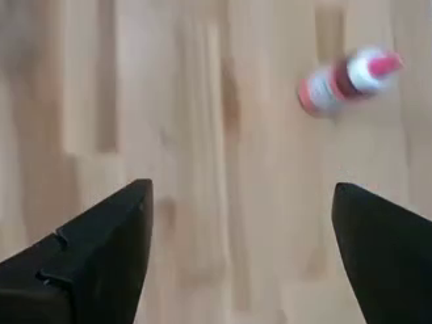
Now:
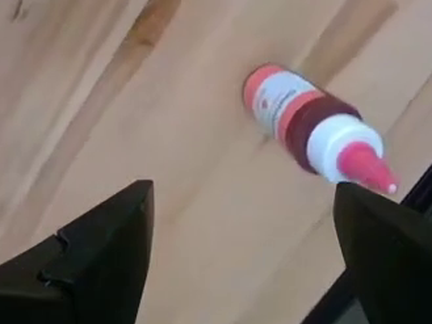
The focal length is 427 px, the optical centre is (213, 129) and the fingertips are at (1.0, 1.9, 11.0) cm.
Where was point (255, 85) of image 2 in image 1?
[305, 93]
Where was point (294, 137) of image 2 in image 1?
[344, 89]
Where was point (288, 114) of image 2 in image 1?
[333, 85]
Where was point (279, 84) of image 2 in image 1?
[316, 79]
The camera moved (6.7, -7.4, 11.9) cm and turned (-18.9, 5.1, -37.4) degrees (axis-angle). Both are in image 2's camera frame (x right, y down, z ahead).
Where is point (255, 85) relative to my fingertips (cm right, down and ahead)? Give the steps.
In image 1: (305, 93)
Lens distortion: small
Without the rotation = (305, 93) rotated by (18.9, -5.1, 37.4) degrees = (321, 11)
Disparity in y = 11 - 85 = -74 px
Pixels from centre = 11 - 129 = -118 px
Depth = (focal length * move down - pixels from centre * move ahead) / disparity = (427 * (-7.4) - (-118) * 11.9) / (-74) = (-3159.8 - (-1404.2)) / (-74) = -1755.6 / (-74) = 23.7 cm
Right of the camera = (x - centre x) * depth / focal length = (255 - 213) * 23.7 / 427 = 2.3 cm
Down from the camera = (y - centre y) * depth / focal length = (85 - 129) * 23.7 / 427 = -2.4 cm
From the fingertips = (right, down, depth) - fingertips = (2.3, -2.4, 23.7) - (1.0, 1.9, 11.0) = (1.3, -4.3, 12.7) cm
If I closed now, would that point be between the fingertips? no
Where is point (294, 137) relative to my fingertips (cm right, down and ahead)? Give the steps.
In image 1: (344, 89)
Lens distortion: small
Without the rotation = (344, 89) rotated by (18.9, -5.1, 37.4) degrees = (354, 33)
Disparity in y = 33 - 137 = -104 px
Pixels from centre = 33 - 129 = -96 px
Depth = (focal length * move down - pixels from centre * move ahead) / disparity = (427 * (-7.4) - (-96) * 11.9) / (-104) = (-3159.8 - (-1142.4)) / (-104) = -2017.4 / (-104) = 19.4 cm
Right of the camera = (x - centre x) * depth / focal length = (294 - 213) * 19.4 / 427 = 3.7 cm
Down from the camera = (y - centre y) * depth / focal length = (137 - 129) * 19.4 / 427 = 0.4 cm
From the fingertips = (right, down, depth) - fingertips = (3.7, 0.4, 19.4) - (1.0, 1.9, 11.0) = (2.7, -1.5, 8.4) cm
If I closed now, would that point be between the fingertips? no
